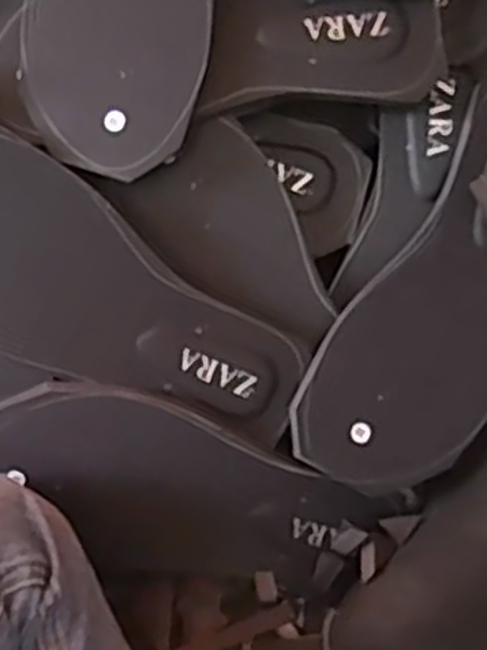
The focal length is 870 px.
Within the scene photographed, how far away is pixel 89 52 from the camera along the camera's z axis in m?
0.451

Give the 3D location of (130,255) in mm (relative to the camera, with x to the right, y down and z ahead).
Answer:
(-61, -37, 463)

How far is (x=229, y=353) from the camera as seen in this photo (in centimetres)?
48.4

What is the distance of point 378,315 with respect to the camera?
1.616 ft

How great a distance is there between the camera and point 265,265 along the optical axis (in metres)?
0.501

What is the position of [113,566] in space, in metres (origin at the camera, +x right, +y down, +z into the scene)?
(-0.073, 0.135, 0.491)

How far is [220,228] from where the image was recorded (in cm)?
49.6

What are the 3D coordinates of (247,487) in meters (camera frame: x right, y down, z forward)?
(0.002, 0.090, 0.491)

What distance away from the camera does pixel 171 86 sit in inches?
17.81

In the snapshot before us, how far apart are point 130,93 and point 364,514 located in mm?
267

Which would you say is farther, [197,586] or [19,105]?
[197,586]

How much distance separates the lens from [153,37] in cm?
45.1

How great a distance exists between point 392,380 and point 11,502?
216mm

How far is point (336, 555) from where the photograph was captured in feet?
1.641

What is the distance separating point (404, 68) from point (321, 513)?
25.1 cm

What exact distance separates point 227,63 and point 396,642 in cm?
32.2

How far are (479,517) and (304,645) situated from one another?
12.4 cm

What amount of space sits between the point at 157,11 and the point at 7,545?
0.280 metres

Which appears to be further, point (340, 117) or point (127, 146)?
point (340, 117)

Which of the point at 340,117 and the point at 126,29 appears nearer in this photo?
the point at 126,29

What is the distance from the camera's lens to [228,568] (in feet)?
1.629
